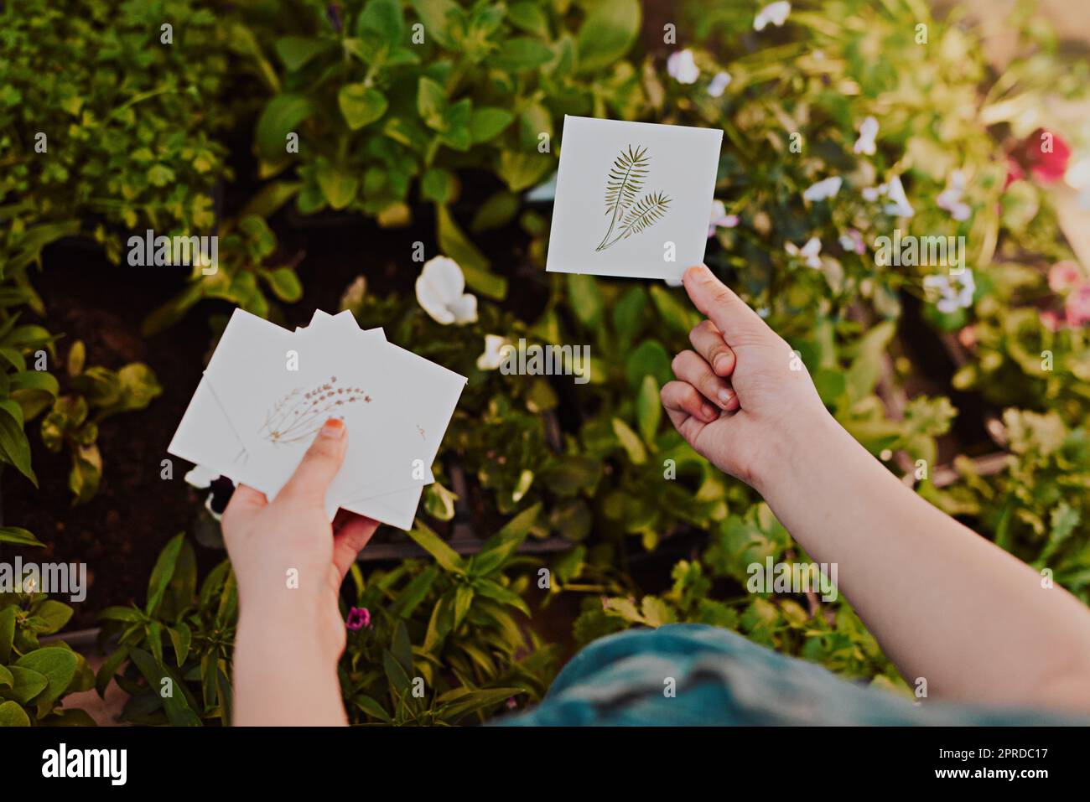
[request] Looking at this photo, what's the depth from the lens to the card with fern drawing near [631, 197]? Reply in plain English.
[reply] Looks like 54.0 centimeters.
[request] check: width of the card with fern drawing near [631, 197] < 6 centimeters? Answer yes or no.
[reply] no
